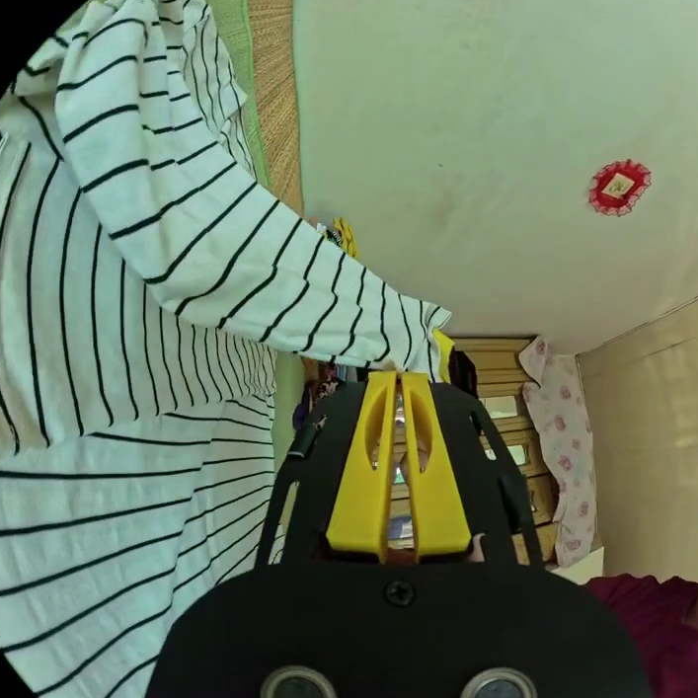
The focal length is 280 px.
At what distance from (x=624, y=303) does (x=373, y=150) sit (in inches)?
80.76

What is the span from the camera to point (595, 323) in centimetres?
173.7

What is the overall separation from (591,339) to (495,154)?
246.7cm

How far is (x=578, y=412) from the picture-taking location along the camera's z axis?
1.767 m

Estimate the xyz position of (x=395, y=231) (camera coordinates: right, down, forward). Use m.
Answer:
(0.173, -0.480, 1.071)

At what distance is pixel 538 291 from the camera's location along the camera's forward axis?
1.407 m

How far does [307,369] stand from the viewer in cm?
106.6

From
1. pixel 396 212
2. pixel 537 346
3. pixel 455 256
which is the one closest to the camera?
pixel 396 212

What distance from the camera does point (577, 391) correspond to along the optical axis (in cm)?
186.4

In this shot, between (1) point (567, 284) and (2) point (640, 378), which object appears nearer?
(1) point (567, 284)

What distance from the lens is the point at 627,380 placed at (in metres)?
1.832

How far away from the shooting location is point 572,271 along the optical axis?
1164 millimetres

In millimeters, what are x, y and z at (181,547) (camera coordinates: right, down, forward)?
(-158, 164, 182)

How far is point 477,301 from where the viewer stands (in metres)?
1.584

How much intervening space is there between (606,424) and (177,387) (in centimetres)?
349.8

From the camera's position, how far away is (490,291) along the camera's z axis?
1.464m

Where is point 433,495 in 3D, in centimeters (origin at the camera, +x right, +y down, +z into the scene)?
(2.2, 3.9, 6.5)

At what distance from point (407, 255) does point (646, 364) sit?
2.562m

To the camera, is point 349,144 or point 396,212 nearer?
point 349,144

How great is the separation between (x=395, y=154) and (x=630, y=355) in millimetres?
2902

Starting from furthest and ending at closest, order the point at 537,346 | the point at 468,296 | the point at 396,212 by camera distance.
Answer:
the point at 537,346
the point at 468,296
the point at 396,212

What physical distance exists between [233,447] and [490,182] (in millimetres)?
1046

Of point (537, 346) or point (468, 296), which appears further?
point (537, 346)
